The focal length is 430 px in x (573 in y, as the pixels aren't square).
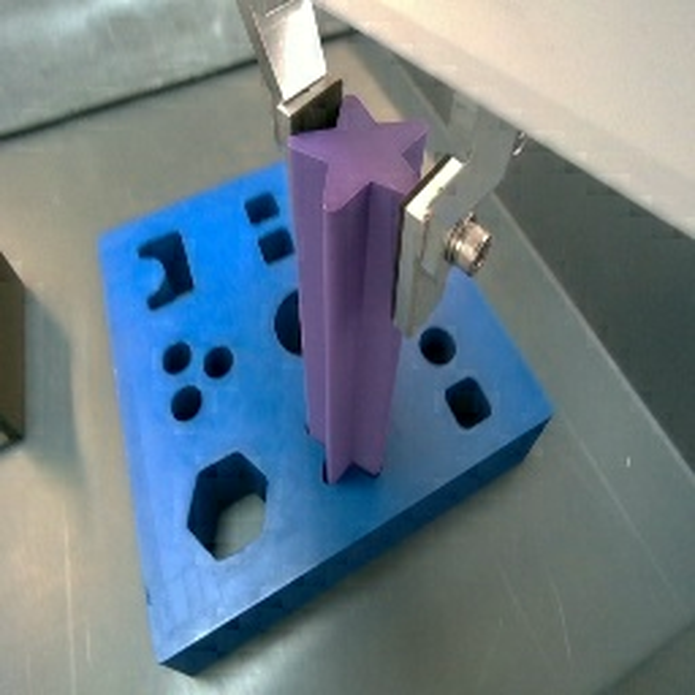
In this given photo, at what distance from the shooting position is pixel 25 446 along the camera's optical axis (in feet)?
0.96

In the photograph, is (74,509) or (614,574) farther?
(74,509)

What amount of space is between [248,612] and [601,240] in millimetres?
300

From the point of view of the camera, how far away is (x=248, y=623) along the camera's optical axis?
0.22 m

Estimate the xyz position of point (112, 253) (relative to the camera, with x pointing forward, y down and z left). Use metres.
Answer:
(0.302, -0.050, 0.163)

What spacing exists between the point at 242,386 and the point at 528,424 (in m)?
0.17

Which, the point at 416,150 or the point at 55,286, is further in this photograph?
the point at 55,286

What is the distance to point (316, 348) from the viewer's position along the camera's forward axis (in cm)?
17.4

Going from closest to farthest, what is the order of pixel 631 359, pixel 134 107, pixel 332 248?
pixel 332 248 < pixel 631 359 < pixel 134 107

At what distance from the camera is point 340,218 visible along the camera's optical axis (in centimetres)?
12.0

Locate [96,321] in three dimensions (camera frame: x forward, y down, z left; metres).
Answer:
(0.338, -0.015, 0.195)

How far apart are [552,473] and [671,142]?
249 mm

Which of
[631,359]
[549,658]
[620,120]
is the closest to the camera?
[620,120]

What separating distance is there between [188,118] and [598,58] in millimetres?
458

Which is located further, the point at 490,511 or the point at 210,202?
the point at 210,202

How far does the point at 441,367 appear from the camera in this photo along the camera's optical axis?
0.849ft

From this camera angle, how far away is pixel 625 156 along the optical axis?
70mm

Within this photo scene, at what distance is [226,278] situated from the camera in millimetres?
291

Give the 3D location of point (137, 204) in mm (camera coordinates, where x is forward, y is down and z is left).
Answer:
(395, -100, 190)

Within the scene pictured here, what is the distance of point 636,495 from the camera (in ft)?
0.90

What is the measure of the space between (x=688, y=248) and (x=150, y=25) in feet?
1.69

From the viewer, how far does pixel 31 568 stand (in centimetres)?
25.8

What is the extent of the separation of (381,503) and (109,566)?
0.17 metres
